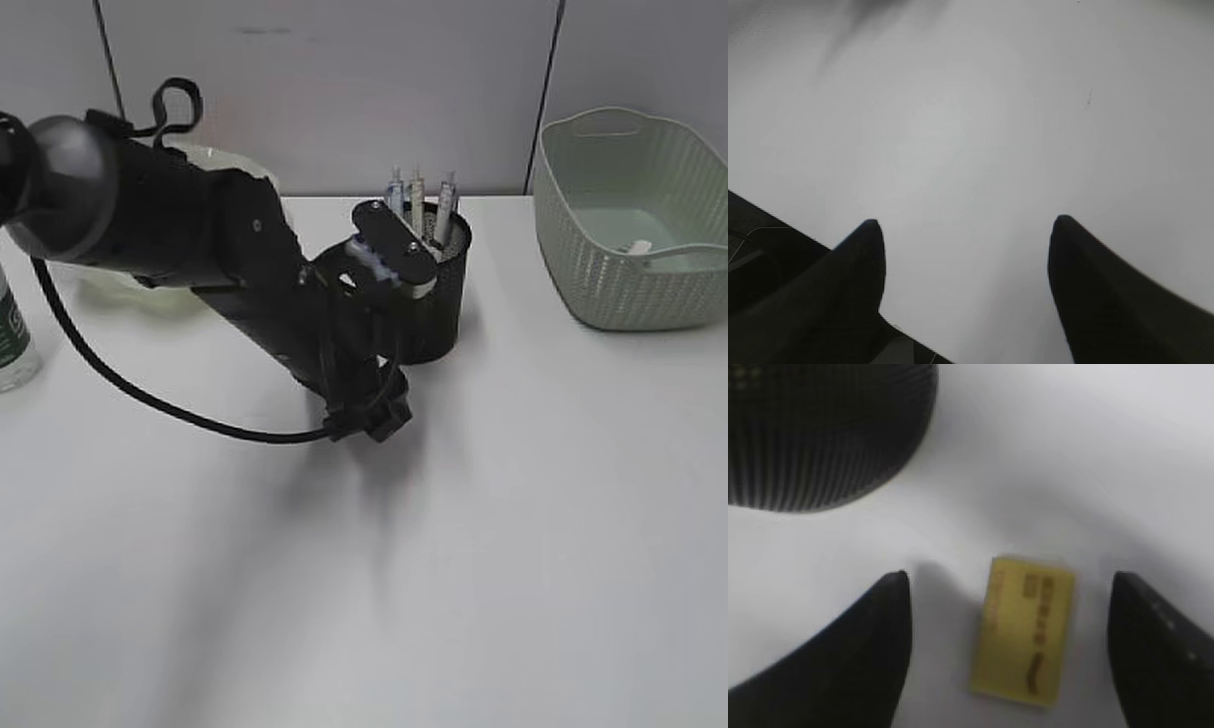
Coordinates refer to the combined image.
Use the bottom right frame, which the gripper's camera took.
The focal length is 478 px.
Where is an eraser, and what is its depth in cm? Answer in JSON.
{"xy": [1024, 630], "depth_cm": 11.8}
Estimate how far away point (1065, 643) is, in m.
0.13
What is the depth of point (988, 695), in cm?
12.7
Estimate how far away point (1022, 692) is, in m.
0.12
